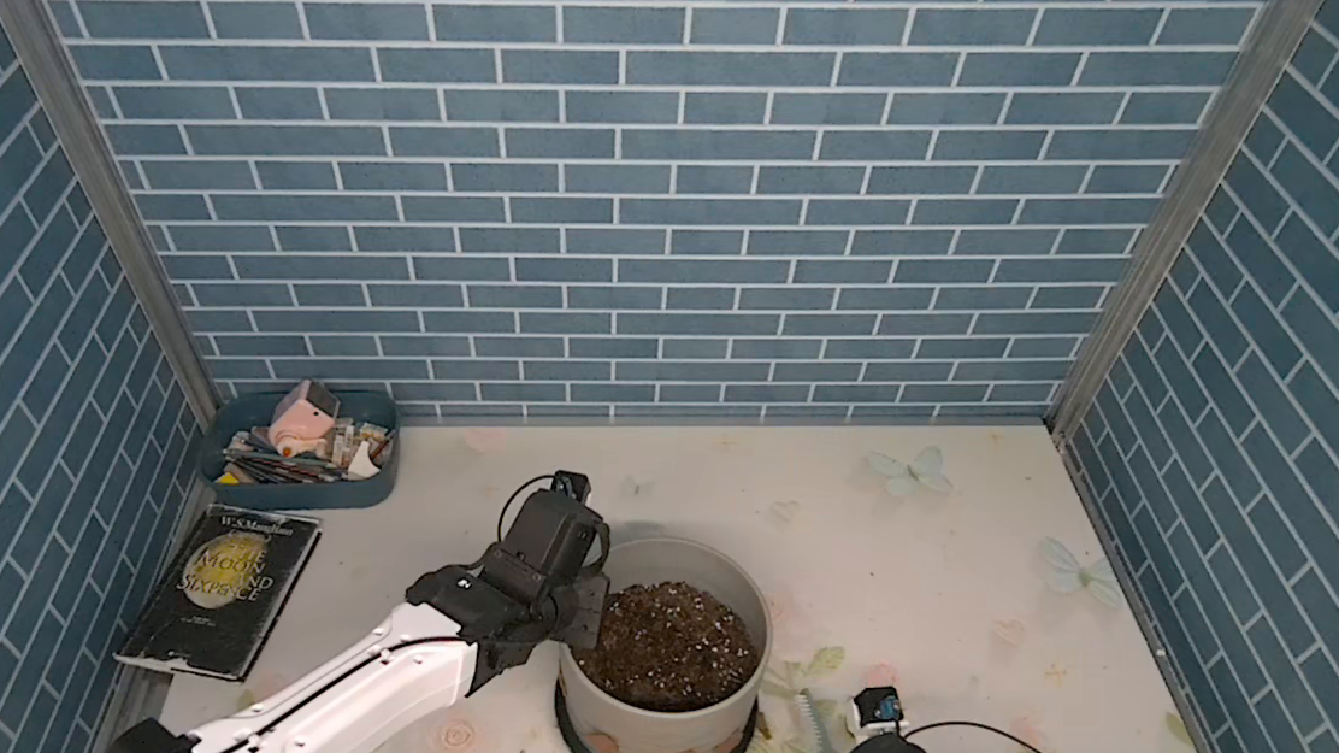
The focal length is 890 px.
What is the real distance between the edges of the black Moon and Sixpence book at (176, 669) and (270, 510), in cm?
21.9
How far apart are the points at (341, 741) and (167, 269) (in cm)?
80.5
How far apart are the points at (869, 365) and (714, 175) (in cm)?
37.0
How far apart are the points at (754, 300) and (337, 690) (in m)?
0.78
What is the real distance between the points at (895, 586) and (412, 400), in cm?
68.8
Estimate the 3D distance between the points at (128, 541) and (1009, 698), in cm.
103.0
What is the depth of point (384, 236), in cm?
104.4
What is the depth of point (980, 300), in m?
1.12
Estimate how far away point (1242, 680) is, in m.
0.93
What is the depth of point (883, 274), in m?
1.09
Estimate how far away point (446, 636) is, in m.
0.58
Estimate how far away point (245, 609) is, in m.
1.01
